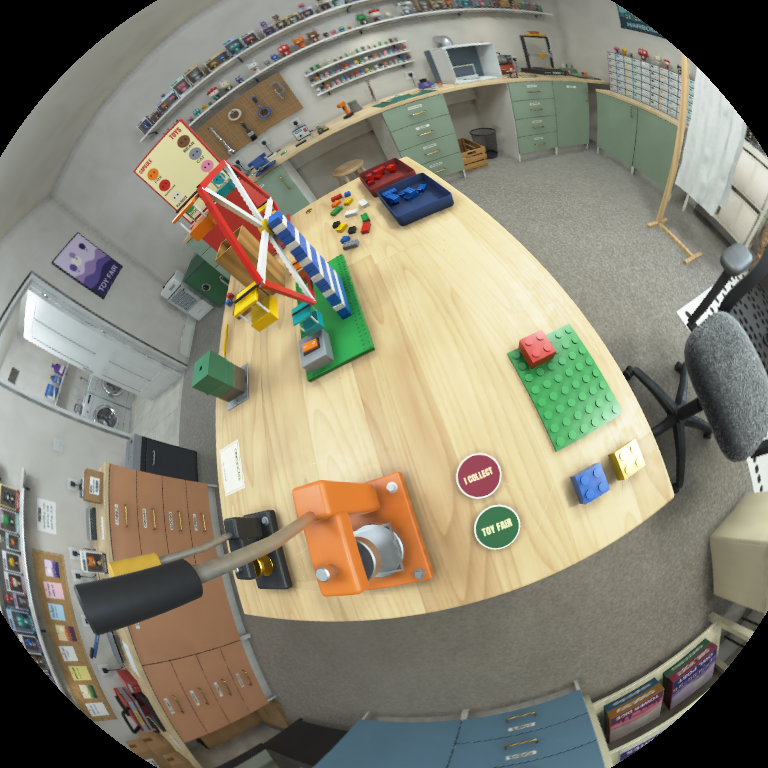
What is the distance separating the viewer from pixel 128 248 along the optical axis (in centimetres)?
166.6

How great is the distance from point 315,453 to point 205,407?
6.734ft

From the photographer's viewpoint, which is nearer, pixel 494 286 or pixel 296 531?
pixel 296 531

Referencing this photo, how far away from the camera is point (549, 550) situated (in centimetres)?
25.5

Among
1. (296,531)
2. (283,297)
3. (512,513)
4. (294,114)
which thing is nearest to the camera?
(296,531)

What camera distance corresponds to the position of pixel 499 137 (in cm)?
162.4

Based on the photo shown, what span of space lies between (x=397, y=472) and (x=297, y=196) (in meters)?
2.11

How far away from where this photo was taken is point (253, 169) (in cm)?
161.5

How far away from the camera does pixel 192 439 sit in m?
1.88

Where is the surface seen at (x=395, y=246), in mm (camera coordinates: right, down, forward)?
(26, -309, 550)

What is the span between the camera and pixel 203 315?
100.78 inches

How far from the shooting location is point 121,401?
8.997 ft

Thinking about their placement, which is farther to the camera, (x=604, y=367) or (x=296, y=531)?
(x=604, y=367)

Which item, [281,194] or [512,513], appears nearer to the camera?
[512,513]

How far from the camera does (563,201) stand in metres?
1.35

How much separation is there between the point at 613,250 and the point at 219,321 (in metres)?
3.37

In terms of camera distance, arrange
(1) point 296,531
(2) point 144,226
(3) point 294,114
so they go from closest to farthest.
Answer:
1. (1) point 296,531
2. (3) point 294,114
3. (2) point 144,226

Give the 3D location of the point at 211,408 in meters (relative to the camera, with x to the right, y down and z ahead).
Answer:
(-1.417, 0.201, 1.889)

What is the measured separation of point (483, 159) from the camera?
172.9cm

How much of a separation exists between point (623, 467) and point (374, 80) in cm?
286.5

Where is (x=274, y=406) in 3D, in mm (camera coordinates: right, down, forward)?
(-221, 45, 511)

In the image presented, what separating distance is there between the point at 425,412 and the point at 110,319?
284.5cm

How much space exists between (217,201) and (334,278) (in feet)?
0.93
